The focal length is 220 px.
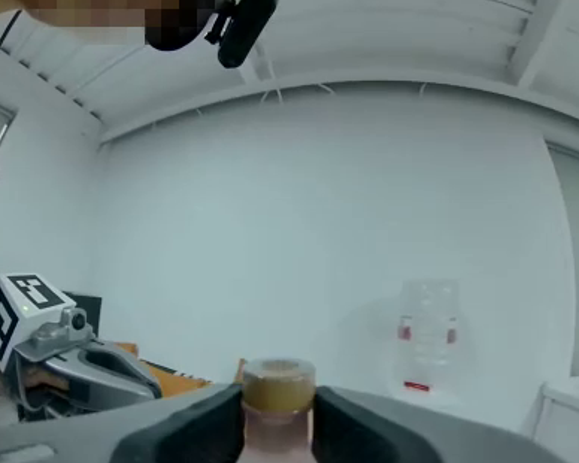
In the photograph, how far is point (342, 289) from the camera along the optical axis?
1.235 m

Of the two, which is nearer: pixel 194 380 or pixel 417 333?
pixel 417 333

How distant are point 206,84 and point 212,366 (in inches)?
91.74

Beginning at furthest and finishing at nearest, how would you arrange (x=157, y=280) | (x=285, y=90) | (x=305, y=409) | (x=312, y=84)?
(x=285, y=90), (x=312, y=84), (x=157, y=280), (x=305, y=409)

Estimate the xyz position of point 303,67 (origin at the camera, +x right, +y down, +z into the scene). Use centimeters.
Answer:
(12.5, -128.3, 163.9)

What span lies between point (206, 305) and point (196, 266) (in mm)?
294

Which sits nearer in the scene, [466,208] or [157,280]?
[466,208]

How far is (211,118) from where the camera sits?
78.83 inches

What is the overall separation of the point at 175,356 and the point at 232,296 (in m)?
0.625

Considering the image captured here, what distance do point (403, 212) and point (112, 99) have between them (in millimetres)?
2957

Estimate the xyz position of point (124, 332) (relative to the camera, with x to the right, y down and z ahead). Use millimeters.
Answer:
(-1372, 788, 1455)

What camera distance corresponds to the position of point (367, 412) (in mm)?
66

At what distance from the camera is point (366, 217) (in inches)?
53.24

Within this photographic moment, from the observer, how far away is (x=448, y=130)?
4.727ft

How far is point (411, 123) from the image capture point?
1.520 meters

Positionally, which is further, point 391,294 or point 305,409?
point 391,294

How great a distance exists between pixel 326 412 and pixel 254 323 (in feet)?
4.268

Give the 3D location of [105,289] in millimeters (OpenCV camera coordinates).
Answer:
(-1712, 468, 1657)

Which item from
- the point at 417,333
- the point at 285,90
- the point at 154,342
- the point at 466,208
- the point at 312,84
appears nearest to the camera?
the point at 417,333

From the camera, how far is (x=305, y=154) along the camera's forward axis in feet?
5.266

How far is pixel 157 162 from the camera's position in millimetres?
2000

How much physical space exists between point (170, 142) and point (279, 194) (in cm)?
136.5

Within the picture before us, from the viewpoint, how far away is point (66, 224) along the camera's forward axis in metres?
1.895
